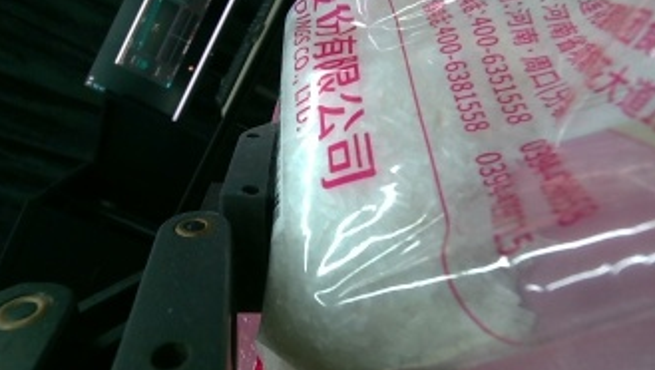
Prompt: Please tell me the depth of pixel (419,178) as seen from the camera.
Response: 3.1 in.

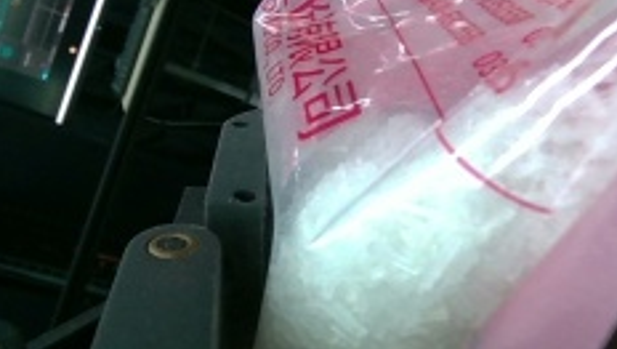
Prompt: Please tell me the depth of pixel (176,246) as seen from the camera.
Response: 3.0 in.

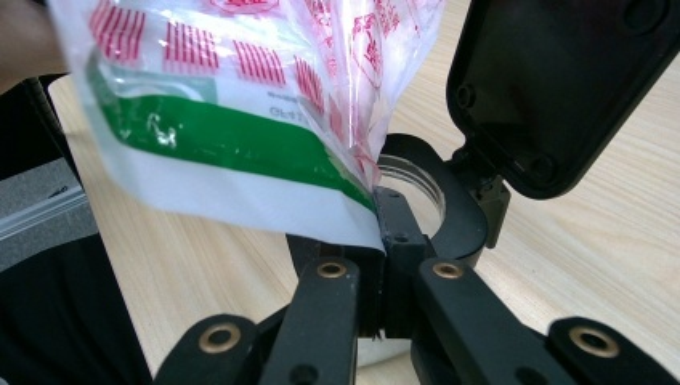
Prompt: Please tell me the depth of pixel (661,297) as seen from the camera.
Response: 7.4 in.

